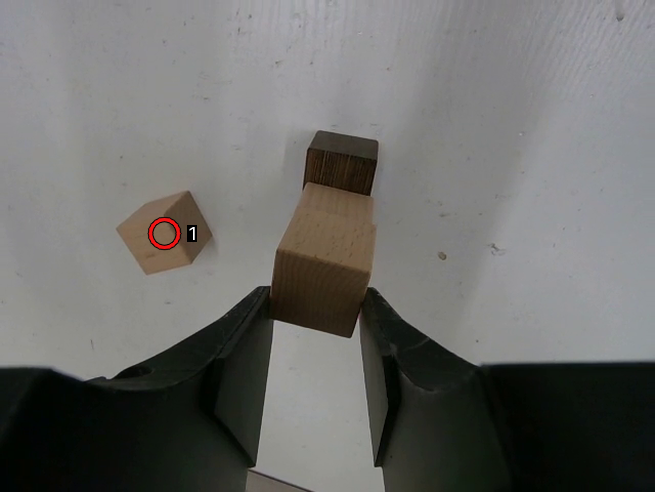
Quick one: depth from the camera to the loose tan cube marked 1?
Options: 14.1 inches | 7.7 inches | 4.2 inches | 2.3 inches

7.7 inches

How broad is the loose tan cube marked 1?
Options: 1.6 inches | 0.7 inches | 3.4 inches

1.6 inches

